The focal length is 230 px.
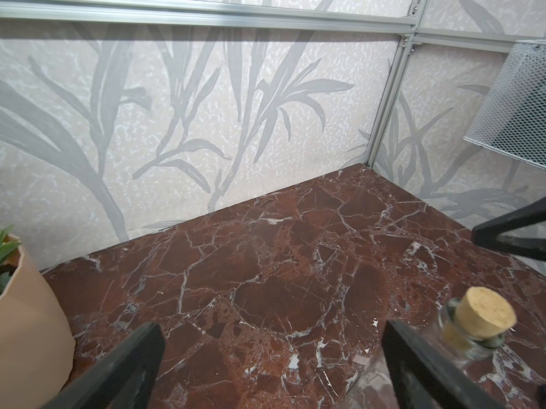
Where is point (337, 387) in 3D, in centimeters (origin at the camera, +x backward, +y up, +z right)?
(-33.1, -24.7, 9.2)

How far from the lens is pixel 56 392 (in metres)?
0.300

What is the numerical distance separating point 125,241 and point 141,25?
0.406 meters

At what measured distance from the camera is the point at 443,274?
1.601 feet

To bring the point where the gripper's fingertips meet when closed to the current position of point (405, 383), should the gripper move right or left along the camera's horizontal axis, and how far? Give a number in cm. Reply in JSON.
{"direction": "right", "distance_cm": 4.7}

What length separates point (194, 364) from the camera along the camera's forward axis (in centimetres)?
34.1

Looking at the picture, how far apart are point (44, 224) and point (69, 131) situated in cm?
17.9

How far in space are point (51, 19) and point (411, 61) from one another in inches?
32.18

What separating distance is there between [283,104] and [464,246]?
547 millimetres

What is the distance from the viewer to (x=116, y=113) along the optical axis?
402 mm

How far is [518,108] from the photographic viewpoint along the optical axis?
0.444 metres

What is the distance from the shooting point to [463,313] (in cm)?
13.2

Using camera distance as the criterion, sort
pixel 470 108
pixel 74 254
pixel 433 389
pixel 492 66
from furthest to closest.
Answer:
pixel 470 108 > pixel 492 66 > pixel 74 254 > pixel 433 389

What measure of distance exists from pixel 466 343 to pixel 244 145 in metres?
0.526

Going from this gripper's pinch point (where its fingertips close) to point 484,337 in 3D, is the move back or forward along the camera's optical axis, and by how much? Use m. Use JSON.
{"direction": "forward", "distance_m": 0.032}

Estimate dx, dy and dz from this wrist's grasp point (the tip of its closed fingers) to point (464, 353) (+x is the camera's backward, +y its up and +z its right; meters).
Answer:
(-0.041, -0.033, 0.114)

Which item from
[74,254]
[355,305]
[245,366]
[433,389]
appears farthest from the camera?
[74,254]

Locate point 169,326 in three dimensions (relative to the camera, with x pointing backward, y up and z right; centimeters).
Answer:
(-38.0, -18.8, -17.2)

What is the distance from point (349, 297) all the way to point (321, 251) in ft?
0.363

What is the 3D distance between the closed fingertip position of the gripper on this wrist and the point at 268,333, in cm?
32.2

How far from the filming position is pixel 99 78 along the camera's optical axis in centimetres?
36.8

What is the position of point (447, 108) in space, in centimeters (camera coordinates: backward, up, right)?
(-63.6, 24.9, 48.4)

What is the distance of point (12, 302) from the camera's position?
221 mm

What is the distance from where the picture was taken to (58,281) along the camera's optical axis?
42.7 centimetres

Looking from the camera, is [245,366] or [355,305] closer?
[245,366]

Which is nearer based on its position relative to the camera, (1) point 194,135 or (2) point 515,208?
(1) point 194,135

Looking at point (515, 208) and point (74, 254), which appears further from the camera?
point (515, 208)
